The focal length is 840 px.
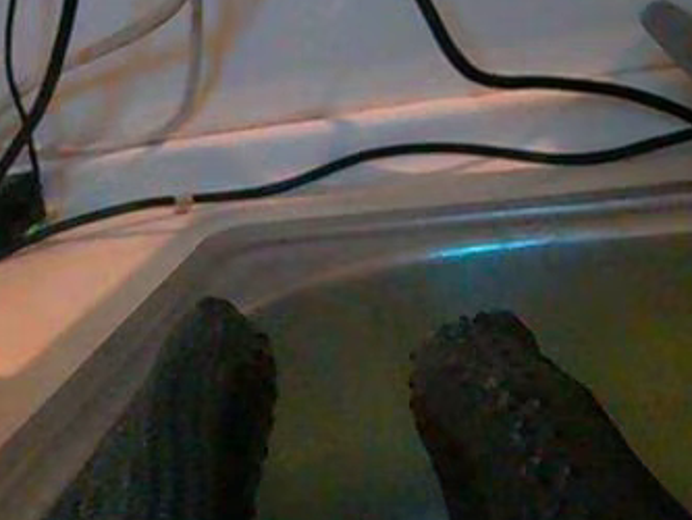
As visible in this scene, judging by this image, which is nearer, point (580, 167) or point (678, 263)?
point (678, 263)

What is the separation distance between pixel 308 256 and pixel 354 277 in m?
0.028

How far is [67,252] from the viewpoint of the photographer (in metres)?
0.450

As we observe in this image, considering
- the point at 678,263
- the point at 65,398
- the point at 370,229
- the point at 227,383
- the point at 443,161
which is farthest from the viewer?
the point at 443,161

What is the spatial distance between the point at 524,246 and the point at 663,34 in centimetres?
9.8

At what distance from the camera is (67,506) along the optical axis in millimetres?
67

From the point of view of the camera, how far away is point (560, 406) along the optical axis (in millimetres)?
78

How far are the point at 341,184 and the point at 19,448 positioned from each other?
0.773ft

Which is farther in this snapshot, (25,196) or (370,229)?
(25,196)

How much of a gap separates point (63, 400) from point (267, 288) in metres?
0.103

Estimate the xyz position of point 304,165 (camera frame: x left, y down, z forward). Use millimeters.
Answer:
(24, -52, 462)

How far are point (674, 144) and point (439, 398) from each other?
0.351 m

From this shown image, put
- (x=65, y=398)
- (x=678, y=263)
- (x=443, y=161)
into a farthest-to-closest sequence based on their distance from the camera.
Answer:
(x=443, y=161)
(x=678, y=263)
(x=65, y=398)

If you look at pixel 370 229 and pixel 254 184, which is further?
pixel 254 184

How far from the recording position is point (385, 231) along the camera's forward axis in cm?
38.7

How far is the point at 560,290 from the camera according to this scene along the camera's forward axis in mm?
358

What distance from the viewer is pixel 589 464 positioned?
7.1 centimetres

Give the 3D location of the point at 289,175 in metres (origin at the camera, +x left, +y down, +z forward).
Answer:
(0.032, -0.047, 0.465)

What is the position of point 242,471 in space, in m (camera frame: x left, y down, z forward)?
(0.010, 0.020, 0.076)

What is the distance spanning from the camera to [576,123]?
415mm

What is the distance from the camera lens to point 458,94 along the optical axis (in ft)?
1.441

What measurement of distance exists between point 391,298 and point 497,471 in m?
0.291

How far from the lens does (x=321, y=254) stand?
15.06 inches
